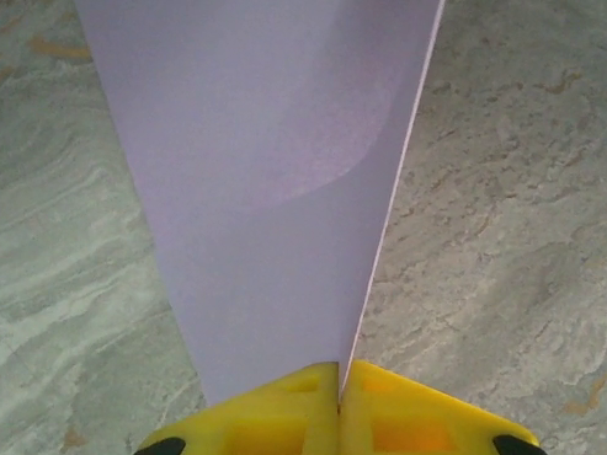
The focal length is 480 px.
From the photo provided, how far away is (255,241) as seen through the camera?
4.56 inches

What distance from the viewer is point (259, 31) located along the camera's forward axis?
0.12m

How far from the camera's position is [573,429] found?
5.05 inches

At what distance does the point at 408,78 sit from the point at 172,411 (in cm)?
9.9

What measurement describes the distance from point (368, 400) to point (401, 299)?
0.166 ft

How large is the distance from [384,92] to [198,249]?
0.199 feet

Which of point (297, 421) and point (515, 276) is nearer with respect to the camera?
point (297, 421)

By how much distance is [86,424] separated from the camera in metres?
0.11

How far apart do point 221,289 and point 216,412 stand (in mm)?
45

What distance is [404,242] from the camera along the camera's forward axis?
0.400 ft

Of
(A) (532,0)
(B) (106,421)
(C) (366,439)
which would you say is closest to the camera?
(C) (366,439)

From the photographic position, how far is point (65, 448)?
0.355 feet

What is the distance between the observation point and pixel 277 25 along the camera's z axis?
0.12 metres

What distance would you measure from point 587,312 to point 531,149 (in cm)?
4.8

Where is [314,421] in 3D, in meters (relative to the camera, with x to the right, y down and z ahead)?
(0.002, 0.027, 0.069)

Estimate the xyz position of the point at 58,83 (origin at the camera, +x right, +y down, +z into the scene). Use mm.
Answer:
(-55, -33, 110)

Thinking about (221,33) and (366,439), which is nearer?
(366,439)

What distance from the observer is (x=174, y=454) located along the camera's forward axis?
6.2 cm

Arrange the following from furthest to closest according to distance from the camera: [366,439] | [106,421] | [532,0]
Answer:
[532,0]
[106,421]
[366,439]

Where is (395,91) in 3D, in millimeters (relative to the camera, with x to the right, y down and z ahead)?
(24, -35, 123)

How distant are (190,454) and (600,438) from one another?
121mm

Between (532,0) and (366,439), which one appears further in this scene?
(532,0)

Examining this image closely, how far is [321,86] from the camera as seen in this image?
12.0 centimetres
